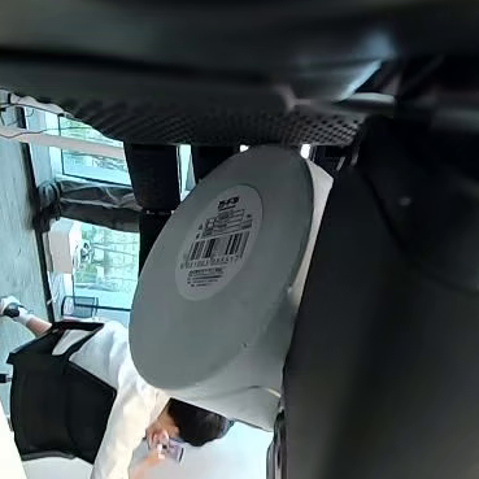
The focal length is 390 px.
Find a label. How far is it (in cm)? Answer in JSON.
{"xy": [217, 247], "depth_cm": 9.5}
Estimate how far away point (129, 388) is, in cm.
147.9
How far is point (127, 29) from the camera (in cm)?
4.3
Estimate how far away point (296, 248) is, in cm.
7.4
